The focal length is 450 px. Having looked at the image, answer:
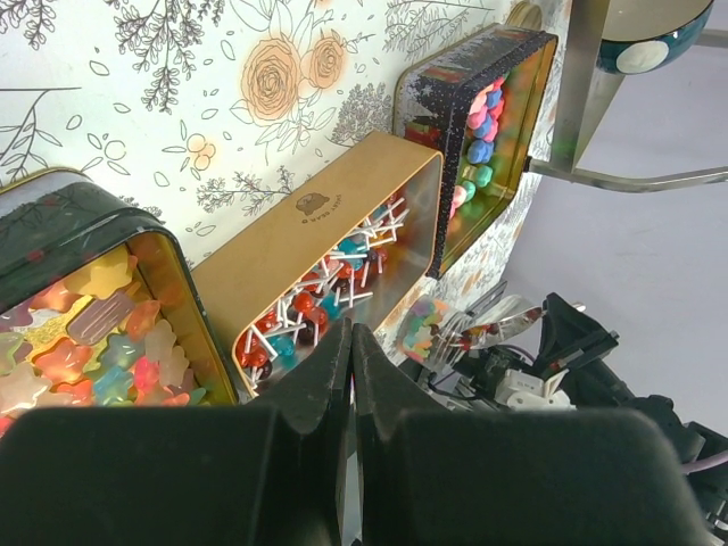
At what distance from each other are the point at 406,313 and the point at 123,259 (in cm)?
40.1

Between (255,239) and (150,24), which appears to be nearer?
(150,24)

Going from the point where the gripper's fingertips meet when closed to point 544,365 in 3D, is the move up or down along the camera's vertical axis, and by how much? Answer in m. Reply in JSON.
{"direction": "down", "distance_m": 0.081}

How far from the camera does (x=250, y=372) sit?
0.930 feet

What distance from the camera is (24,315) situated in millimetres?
164

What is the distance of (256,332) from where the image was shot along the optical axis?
0.251 metres

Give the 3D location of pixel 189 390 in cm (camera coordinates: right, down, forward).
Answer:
(-9.2, 6.3, 24.7)

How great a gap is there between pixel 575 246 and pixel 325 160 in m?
0.745

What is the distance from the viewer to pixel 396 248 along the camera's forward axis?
0.376m

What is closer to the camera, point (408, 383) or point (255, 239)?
point (408, 383)

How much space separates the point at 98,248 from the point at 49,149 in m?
0.056

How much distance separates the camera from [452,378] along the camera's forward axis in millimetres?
735

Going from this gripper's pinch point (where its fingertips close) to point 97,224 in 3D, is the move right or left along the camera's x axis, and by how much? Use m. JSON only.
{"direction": "left", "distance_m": 0.075}

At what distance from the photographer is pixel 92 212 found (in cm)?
13.5

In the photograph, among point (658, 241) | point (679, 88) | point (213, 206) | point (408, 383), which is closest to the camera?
point (408, 383)

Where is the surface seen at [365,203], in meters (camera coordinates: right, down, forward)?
(0.006, -0.042, 0.254)

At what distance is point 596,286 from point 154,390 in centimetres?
86.8

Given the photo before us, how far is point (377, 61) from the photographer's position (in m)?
0.279

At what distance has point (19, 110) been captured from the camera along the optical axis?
0.463ft

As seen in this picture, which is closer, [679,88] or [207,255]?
[207,255]

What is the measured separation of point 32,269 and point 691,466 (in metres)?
0.530

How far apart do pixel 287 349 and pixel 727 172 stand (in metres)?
0.545

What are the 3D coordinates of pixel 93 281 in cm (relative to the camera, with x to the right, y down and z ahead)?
(-9.4, 0.2, 16.0)

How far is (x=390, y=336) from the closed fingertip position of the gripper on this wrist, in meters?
0.383

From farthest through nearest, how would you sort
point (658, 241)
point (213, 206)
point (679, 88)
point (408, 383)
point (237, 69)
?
point (658, 241), point (679, 88), point (213, 206), point (237, 69), point (408, 383)

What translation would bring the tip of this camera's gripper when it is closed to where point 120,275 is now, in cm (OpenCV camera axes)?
(-8.8, -1.8, 1.9)

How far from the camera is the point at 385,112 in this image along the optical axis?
0.311m
